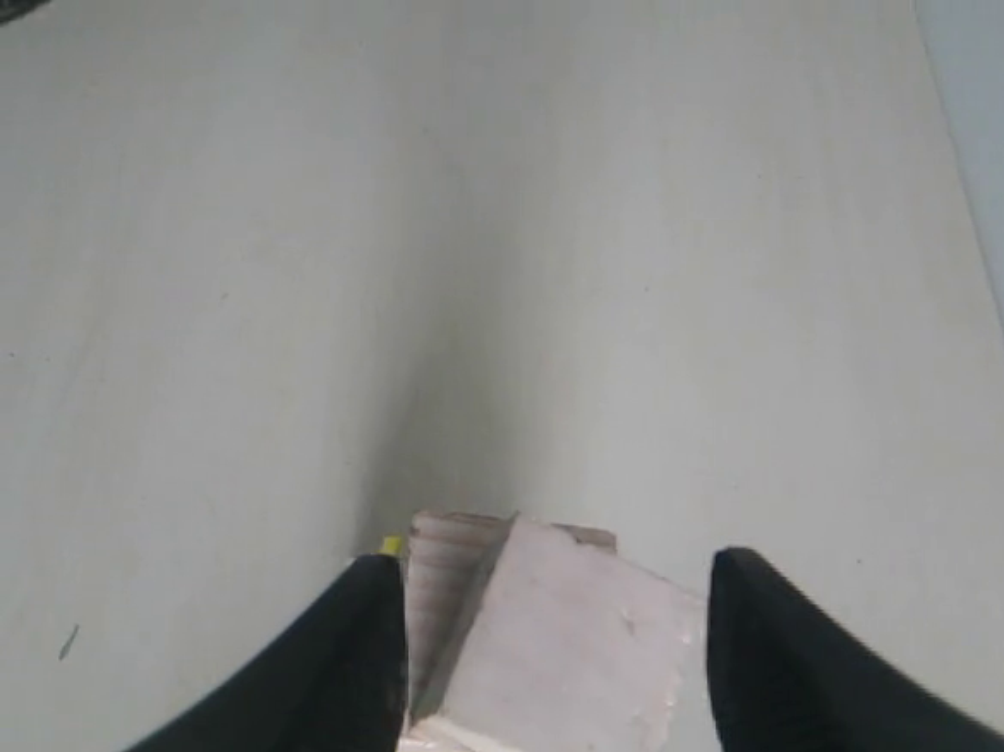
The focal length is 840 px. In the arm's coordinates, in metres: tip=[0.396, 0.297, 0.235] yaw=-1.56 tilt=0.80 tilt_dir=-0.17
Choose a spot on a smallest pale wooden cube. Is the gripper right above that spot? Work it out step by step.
Smallest pale wooden cube: at (555, 679)
Going straight down, the gripper lands at: (516, 645)
Gap right in the picture ~ 0.007 m
Gap up in the picture ~ -0.005 m
Picture right, in the arm's axes = (cos(yaw), sin(yaw)) = (cos(-1.56), sin(-1.56)) = (0.011, -1.000)
Picture up, in the arm's axes = (-sin(yaw), cos(yaw)) = (1.000, 0.011)
Move = gap right * picture right + gap up * picture up = 0.007 * (0.011, -1.000) + (-0.005) * (1.000, 0.011) = (-0.005, -0.007) m
Target = tip + move = (0.396, 0.297) + (-0.005, -0.007) = (0.391, 0.290) m
Length of the move = sqrt((-0.005)**2 + (-0.007)**2) = 0.009 m
Lined up (within 0.02 m)? 0.009 < 0.02, so yes
